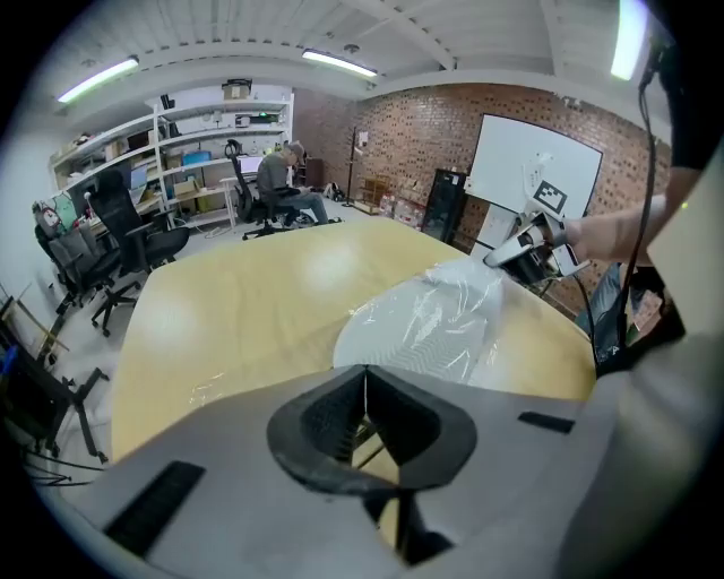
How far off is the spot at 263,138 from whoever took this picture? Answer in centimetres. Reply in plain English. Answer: The distance from the camera to the spot at 263,138 is 197.2 centimetres.
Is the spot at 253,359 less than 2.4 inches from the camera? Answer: nope
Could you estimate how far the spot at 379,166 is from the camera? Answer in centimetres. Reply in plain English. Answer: From the viewpoint of this photo, the spot at 379,166 is 307.2 centimetres away.
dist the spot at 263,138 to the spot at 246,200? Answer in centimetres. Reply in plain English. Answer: The real-world distance between the spot at 263,138 and the spot at 246,200 is approximately 167.1 centimetres.
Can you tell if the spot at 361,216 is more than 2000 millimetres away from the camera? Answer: yep
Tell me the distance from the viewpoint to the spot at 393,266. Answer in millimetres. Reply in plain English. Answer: Measured from the camera, the spot at 393,266 is 283 millimetres away.
